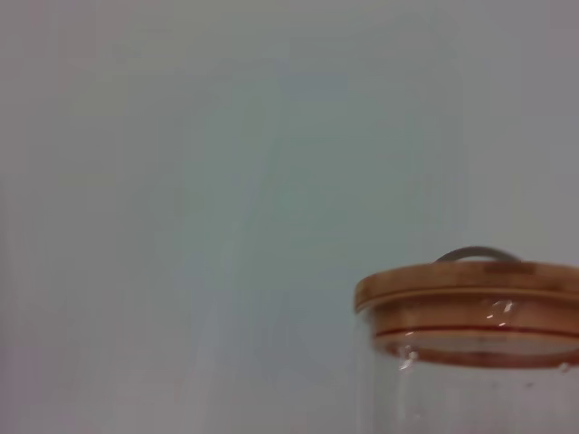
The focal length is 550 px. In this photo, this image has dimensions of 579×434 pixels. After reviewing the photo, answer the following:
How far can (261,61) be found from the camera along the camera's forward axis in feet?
1.567

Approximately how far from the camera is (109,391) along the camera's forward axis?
438mm

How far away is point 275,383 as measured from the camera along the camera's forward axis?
1.410 ft

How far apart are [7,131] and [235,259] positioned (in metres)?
0.231

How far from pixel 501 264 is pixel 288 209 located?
0.748 ft

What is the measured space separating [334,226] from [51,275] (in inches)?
9.41

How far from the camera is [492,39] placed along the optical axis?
455mm

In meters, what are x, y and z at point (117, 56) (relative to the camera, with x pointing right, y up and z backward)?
(-0.157, 0.143, -0.486)

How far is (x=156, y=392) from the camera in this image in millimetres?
435

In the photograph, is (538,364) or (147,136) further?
(147,136)

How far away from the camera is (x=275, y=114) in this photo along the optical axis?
472 millimetres

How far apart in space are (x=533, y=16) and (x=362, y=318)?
11.78 inches

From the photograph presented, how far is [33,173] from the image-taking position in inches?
18.76

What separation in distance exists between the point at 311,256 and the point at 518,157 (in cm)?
18.2

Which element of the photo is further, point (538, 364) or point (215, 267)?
point (215, 267)

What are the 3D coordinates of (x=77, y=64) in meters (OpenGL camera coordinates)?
(-0.192, 0.136, -0.487)

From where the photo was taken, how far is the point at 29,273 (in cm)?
46.1

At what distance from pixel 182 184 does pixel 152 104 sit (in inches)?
3.02

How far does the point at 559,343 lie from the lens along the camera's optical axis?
25.8cm

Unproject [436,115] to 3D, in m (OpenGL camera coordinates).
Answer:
(0.118, 0.087, -0.462)
